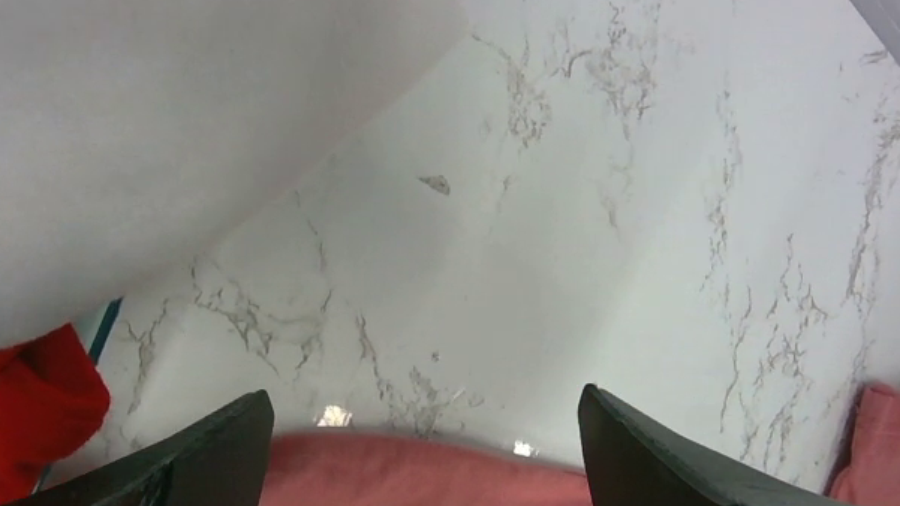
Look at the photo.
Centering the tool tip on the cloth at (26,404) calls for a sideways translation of 6.4 cm to the left.
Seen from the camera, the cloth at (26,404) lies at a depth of 9.4 cm.
